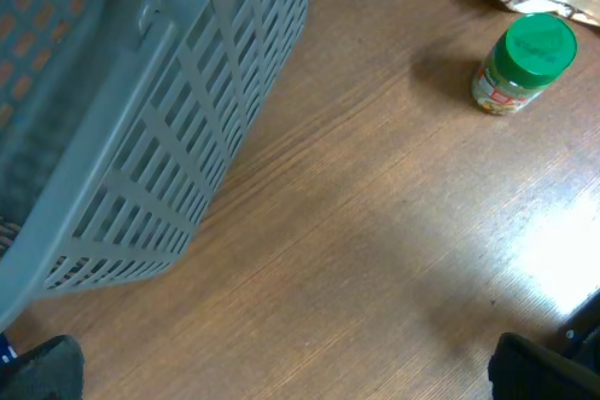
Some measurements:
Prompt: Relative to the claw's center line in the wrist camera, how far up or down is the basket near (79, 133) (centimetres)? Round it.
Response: Up: 4 cm

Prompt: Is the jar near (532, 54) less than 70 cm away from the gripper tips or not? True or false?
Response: True

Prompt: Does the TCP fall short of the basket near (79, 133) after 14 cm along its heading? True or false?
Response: False

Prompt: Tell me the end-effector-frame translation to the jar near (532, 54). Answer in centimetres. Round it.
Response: Right: 21 cm, then up: 5 cm, then forward: 32 cm

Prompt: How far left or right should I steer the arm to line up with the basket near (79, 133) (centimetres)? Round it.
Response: Left: 8 cm

